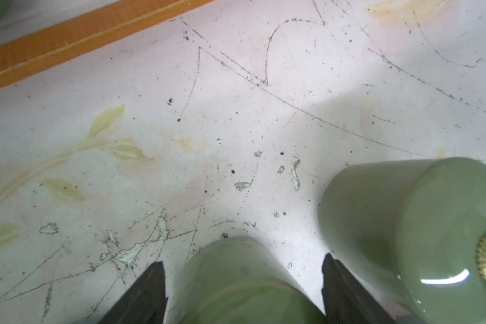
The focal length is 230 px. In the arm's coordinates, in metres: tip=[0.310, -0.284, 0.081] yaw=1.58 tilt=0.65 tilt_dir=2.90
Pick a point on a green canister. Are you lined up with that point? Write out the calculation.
Green canister: at (240, 300)
Spot straight below the gripper: (245, 274)
Error right in the image ≈ -0.004 m
Error up in the image ≈ -0.004 m
Image right, in the arm's axes = (cos(yaw), sin(yaw)) = (cos(1.58), sin(1.58)) = (-0.009, 1.000)
Image up, in the arm's axes = (-sin(yaw), cos(yaw)) = (-1.000, -0.009)
Move = error right × image right + error up × image up = -0.004 × (-0.009, 1.000) + (-0.004) × (-1.000, -0.009) = (0.004, -0.004) m
Goal = tip + move = (0.310, -0.284) + (0.004, -0.004) = (0.314, -0.288) m
Length of the move = √(0.004² + (-0.004)²) = 0.006 m
Lined up (within 0.02 m)? 0.006 < 0.02, so yes
